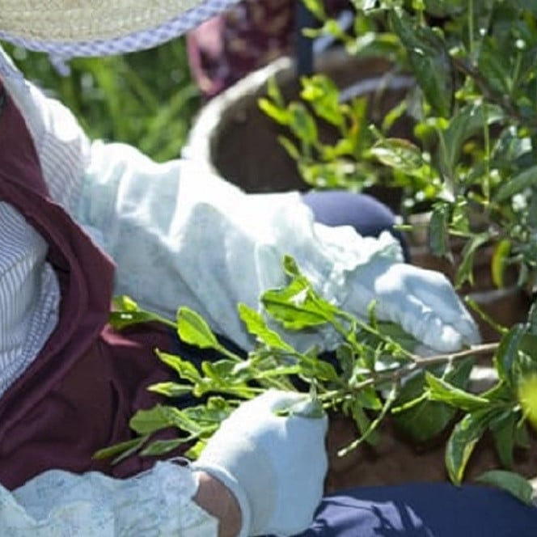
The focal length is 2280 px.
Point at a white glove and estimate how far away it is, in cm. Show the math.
Position in the image: (412, 302)
Edge pixels: (351, 273), (479, 336)
Size in the image = sqrt((479 - 351)^2 + (336 - 273)^2) = 143 px
Real size: about 12.0 cm
Distance from the camera = focal length * real size / size in the image = 2280 * 12.0 / 143 = 191.3 cm
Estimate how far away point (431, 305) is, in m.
1.910
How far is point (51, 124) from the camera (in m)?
1.946
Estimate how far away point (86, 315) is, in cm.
183.2
